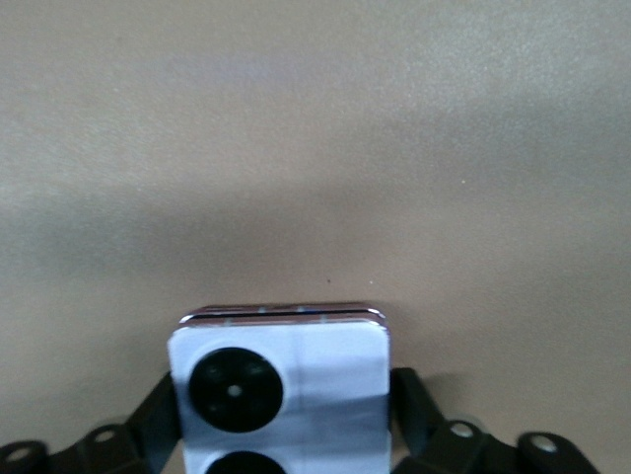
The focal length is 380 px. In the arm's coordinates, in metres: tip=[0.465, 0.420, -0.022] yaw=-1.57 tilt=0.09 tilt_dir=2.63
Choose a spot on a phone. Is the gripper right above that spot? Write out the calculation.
Phone: pixel (282, 385)
Going straight down, the gripper lands at: (292, 377)
Offset right in the picture ≈ 0.000 m
Offset up in the picture ≈ 0.020 m (measured in the arm's xy plane; from this camera angle, the point appears below the landing spot)
Picture right, in the arm's axes = (cos(yaw), sin(yaw)) = (cos(-1.57), sin(-1.57)) = (0.001, -1.000)
Picture up, in the arm's axes = (-sin(yaw), cos(yaw)) = (1.000, 0.001)
Move = offset right × picture right + offset up × picture up = 0.000 × (0.001, -1.000) + 0.020 × (1.000, 0.001) = (0.020, 0.000) m
Goal = tip + move = (0.465, 0.420) + (0.020, 0.000) = (0.485, 0.420) m
Distance to move = √(0.020² + 0.000²) = 0.02000 m
Lined up (within 0.02 m)? 0.02000 ≥ 0.02, so no
